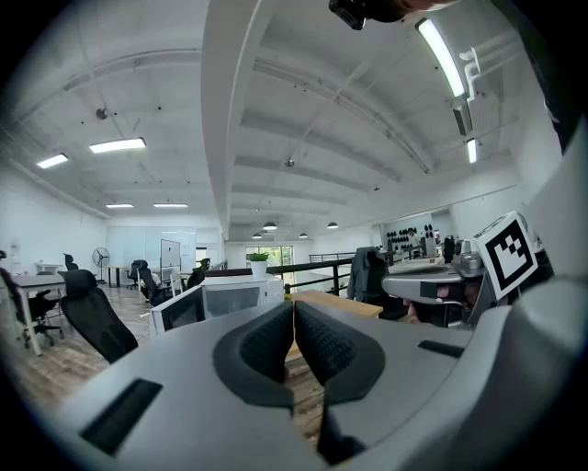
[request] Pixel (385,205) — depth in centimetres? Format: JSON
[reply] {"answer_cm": 620}
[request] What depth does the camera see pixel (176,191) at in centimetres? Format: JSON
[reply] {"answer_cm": 443}
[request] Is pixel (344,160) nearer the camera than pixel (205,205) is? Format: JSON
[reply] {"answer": true}
